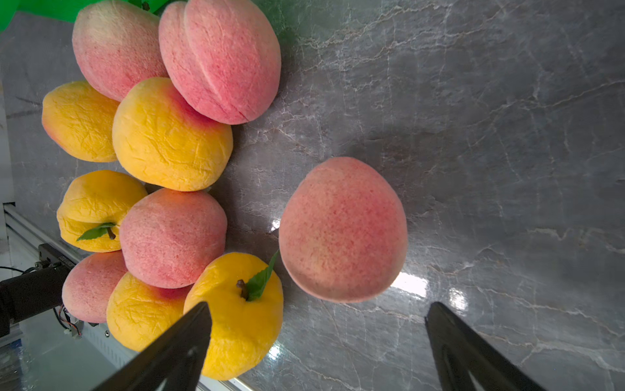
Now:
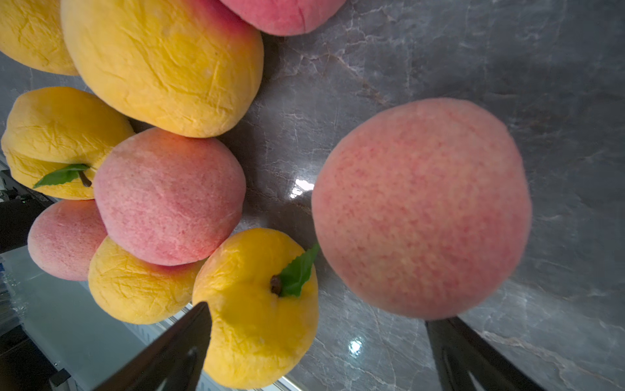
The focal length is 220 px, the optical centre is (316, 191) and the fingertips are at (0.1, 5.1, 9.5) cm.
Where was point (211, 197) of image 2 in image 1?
[197, 230]
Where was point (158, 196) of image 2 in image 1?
[160, 231]
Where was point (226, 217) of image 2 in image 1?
[210, 246]
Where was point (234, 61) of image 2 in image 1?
[209, 141]
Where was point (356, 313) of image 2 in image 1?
[319, 320]
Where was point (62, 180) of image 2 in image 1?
[95, 235]
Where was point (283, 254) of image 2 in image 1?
[251, 269]
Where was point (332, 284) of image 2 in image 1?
[298, 297]
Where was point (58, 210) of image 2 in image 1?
[88, 261]
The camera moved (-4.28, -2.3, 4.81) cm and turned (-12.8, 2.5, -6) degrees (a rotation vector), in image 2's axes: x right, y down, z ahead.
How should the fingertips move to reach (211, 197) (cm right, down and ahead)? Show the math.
Match in image 1: (197, 230)
Lens distortion: small, but non-square pixels can throw off triangulation
Depth ≈ 12.7 cm
Right of the camera = (x - centre x) × depth / focal length = (211 - 316) × 12.7 / 220 = -6.1 cm
Down from the camera = (y - centre y) × depth / focal length = (197 - 191) × 12.7 / 220 = 0.3 cm
From the fingertips = (right, down, depth) - fingertips = (-6.1, 0.3, 12.7) - (0.1, 5.1, 9.5) = (-6.2, -4.8, 3.2) cm
Between the fingers? no
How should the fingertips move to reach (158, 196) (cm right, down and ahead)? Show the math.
Match in image 1: (160, 231)
Lens distortion: small, but non-square pixels can throw off triangulation
Depth ≈ 11.2 cm
Right of the camera = (x - centre x) × depth / focal length = (158 - 316) × 11.2 / 220 = -8.0 cm
Down from the camera = (y - centre y) × depth / focal length = (196 - 191) × 11.2 / 220 = 0.3 cm
From the fingertips = (right, down, depth) - fingertips = (-8.0, 0.3, 11.2) - (0.1, 5.1, 9.5) = (-8.1, -4.8, 1.7) cm
Between the fingers? no
